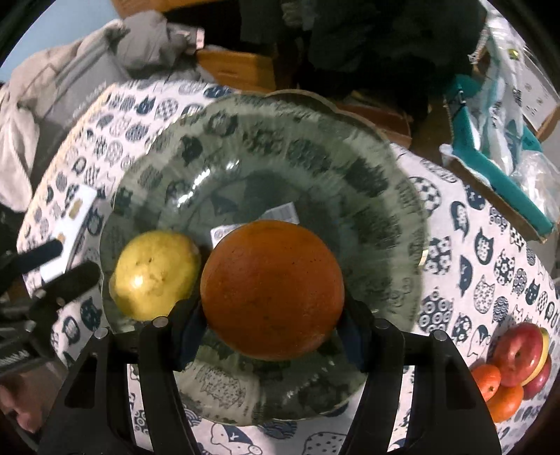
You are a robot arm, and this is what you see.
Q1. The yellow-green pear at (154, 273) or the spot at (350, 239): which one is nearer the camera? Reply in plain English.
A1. From the camera's viewpoint, the closer of the yellow-green pear at (154, 273) and the spot at (350, 239) is the yellow-green pear at (154, 273).

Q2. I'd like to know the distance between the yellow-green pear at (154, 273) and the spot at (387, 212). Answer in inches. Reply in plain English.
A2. The segment joining the yellow-green pear at (154, 273) and the spot at (387, 212) has a length of 6.5in.

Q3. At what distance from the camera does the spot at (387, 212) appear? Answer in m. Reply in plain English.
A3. The z-distance from the camera to the spot at (387, 212) is 0.138m.

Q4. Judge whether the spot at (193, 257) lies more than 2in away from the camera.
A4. yes

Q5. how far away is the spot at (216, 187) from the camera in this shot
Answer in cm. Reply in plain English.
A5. The distance between the lens and the spot at (216, 187) is 20.0cm.

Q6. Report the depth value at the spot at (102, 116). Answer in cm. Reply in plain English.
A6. Along the camera's viewing axis, the spot at (102, 116) is 25.6cm out.

